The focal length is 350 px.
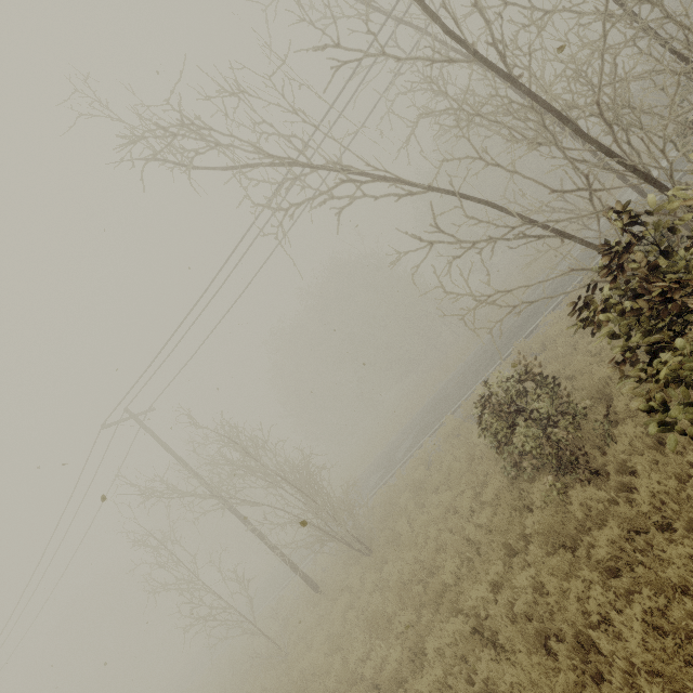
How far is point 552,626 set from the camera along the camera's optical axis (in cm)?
527

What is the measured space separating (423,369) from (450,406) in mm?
20330

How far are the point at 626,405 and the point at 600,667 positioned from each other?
15.4ft

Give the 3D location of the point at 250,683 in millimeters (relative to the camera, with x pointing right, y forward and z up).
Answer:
(-3947, 14273, -13894)

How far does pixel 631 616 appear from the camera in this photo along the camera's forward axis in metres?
4.33

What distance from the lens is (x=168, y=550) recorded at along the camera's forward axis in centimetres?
1398

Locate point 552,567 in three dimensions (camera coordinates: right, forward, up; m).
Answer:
(3.56, 5.98, -3.82)

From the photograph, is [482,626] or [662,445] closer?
[662,445]

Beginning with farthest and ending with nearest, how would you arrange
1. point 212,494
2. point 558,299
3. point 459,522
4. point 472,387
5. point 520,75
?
point 472,387 → point 558,299 → point 212,494 → point 459,522 → point 520,75

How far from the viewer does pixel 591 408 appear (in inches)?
313

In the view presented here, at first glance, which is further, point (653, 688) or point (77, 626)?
point (77, 626)

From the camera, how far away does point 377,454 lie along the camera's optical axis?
28828mm

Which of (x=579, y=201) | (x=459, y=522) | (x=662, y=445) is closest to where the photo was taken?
(x=662, y=445)

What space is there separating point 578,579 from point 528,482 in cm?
323

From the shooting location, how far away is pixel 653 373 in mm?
3674

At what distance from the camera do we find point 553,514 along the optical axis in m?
6.87

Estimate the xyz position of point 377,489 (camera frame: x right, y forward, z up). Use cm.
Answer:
(177, 1991, -824)

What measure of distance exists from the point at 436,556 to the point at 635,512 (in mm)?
5399

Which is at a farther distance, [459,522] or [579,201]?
[579,201]
